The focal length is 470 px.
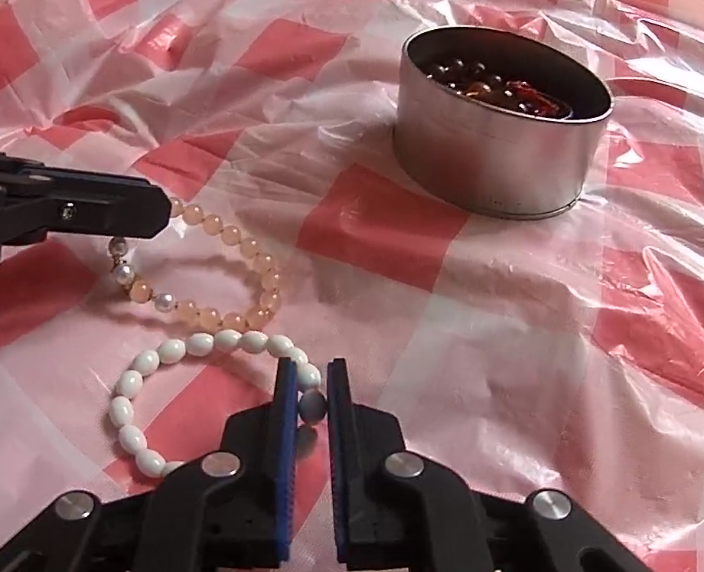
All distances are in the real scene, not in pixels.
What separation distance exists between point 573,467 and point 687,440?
44 millimetres

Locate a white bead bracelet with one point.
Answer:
(166, 359)

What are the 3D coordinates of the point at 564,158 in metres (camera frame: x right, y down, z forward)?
(0.085, -0.049, 0.169)

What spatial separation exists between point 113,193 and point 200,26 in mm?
225

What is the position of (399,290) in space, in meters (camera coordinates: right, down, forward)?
(0.016, 0.002, 0.162)

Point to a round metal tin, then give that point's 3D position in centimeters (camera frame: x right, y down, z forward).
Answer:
[501,142], at (5.7, -5.3, 16.5)

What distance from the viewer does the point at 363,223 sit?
0.177 m

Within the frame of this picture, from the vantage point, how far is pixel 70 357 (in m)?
0.140

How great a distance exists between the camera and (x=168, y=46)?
0.945 ft

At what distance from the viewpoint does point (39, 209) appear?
10.6cm

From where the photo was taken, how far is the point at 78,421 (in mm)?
126

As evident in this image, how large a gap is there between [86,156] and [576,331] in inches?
9.87

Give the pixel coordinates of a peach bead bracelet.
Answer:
[234, 253]

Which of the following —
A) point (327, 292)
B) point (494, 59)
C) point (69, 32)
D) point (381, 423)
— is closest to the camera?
point (381, 423)

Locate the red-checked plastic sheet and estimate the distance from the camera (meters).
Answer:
(654,359), 0.138 meters

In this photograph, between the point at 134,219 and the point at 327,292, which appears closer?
the point at 134,219

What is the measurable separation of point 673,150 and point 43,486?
1.042ft

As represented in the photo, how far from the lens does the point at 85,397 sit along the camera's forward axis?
132mm

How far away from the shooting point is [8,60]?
22.6cm

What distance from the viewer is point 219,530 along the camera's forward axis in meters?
0.068

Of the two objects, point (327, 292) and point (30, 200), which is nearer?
point (30, 200)
